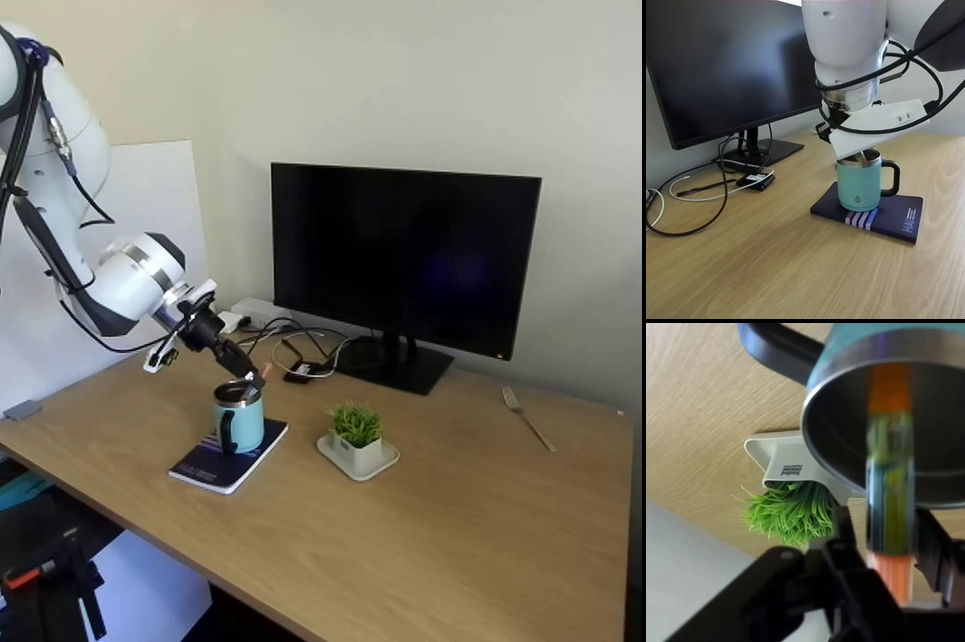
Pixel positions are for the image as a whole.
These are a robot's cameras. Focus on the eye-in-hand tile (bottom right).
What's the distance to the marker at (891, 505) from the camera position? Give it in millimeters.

~131 mm

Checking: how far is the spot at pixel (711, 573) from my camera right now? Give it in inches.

~35 in

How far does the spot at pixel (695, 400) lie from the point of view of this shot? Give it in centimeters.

~38 cm

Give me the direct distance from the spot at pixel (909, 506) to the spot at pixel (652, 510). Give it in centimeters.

~85 cm

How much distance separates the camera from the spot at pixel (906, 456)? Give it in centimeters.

~13 cm

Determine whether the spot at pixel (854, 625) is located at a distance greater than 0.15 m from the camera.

no

